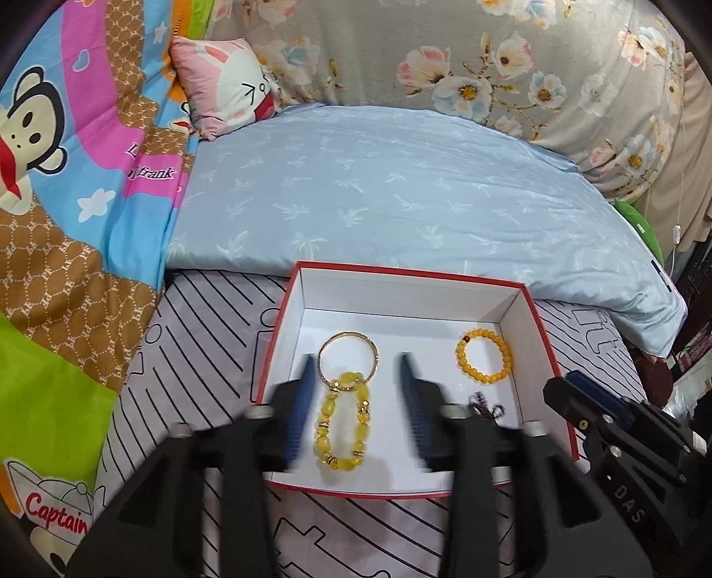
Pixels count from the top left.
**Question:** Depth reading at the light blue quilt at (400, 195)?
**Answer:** About 39.8 cm.

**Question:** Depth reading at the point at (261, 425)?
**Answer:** About 7.4 cm.

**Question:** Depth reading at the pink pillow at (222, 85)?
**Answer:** About 51.3 cm.

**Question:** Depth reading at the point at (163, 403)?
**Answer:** About 18.9 cm.

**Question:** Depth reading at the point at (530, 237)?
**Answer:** About 36.7 cm.

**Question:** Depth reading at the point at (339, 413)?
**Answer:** About 20.9 cm.

